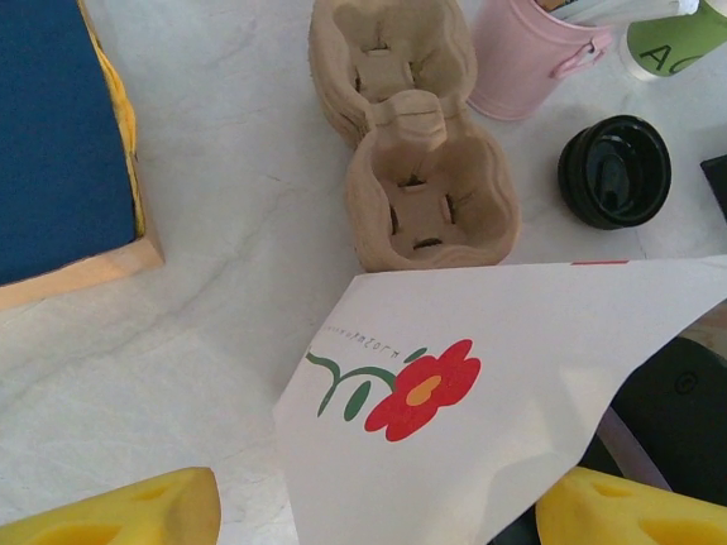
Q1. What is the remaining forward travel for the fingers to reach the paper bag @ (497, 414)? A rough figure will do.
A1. Counting only the direction the gripper points, the paper bag @ (497, 414) is ahead of the jaw tips by 1 cm.

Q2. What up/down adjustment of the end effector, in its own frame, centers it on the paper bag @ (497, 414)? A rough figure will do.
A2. Relative to where the jaws point in the wrist view, the paper bag @ (497, 414) is 1 cm up.

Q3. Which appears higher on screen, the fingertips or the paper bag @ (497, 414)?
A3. In the 2D image, the paper bag @ (497, 414) appears higher than the fingertips.

